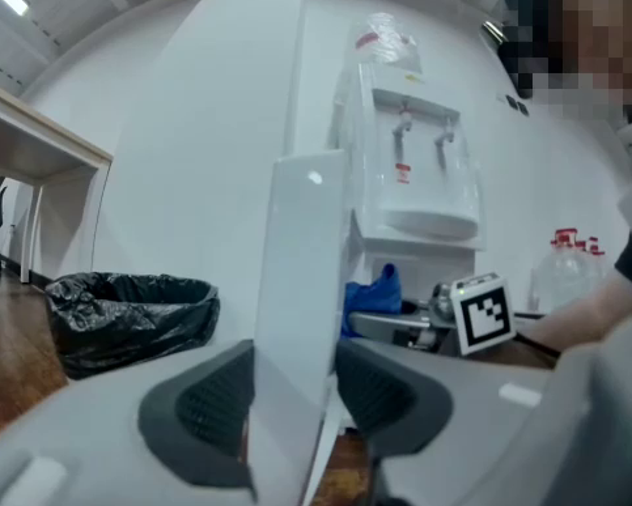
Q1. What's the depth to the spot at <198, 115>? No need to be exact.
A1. The camera is 40 centimetres from the spot at <198, 115>.

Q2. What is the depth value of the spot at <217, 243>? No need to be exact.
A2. Looks like 39 centimetres.

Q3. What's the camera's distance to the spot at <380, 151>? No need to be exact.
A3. Estimated at 39 centimetres.

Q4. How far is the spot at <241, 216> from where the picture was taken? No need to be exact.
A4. The camera is 39 centimetres from the spot at <241, 216>.

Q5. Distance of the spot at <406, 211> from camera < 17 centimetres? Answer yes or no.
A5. no

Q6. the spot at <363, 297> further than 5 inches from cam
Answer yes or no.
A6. yes

